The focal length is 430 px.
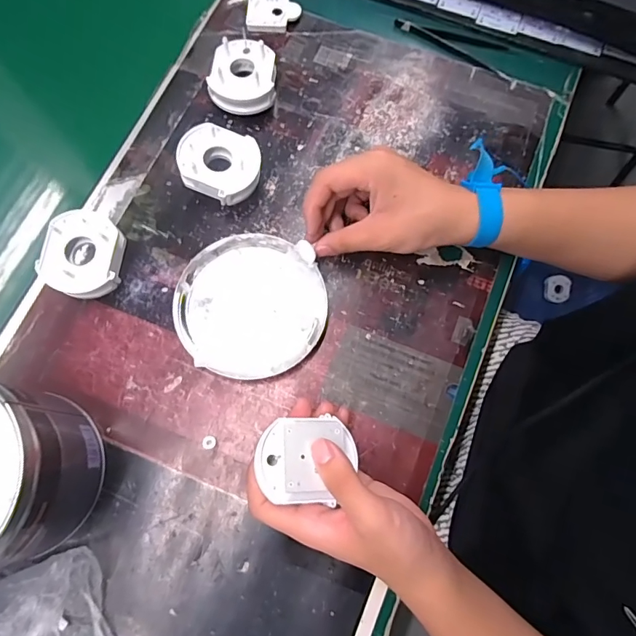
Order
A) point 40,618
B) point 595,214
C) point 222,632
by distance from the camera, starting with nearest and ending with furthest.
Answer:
point 40,618 → point 222,632 → point 595,214

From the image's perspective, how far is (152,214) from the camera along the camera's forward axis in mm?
411

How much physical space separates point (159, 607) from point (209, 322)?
0.223 m

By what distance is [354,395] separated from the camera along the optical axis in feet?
1.186

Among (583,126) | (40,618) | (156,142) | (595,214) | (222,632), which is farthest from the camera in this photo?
(583,126)

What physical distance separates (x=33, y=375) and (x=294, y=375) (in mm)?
220

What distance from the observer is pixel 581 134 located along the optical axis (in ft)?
3.777

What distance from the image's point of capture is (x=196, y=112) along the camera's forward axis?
45.1 centimetres

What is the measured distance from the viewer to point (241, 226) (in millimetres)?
407

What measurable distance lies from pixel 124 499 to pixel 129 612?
80 millimetres

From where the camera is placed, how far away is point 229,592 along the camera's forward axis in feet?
1.029

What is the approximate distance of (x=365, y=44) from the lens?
0.479 metres

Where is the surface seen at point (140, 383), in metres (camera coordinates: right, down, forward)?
(-0.150, 0.057, 0.360)

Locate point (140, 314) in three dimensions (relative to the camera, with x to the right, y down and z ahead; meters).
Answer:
(-0.156, -0.001, 0.381)

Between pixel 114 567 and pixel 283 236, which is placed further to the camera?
pixel 283 236

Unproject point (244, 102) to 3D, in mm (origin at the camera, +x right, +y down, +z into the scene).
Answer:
(-69, -201, 424)

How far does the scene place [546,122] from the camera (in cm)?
45.0

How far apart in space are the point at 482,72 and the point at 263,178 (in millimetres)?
255

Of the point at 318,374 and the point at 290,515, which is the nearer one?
the point at 290,515

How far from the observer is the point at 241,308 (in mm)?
382

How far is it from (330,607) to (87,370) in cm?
27.2

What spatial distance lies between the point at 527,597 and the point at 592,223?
0.301 meters

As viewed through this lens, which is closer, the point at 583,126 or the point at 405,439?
the point at 405,439
